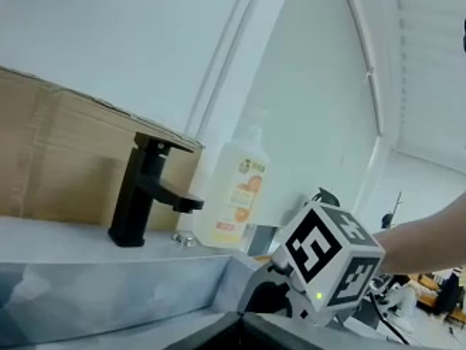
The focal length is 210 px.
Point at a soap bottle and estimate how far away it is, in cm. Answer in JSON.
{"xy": [237, 197], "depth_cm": 41.8}
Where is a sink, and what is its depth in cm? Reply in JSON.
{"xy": [68, 288], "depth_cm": 21.4}
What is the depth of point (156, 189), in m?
0.245
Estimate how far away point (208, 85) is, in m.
0.437
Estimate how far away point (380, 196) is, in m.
3.584
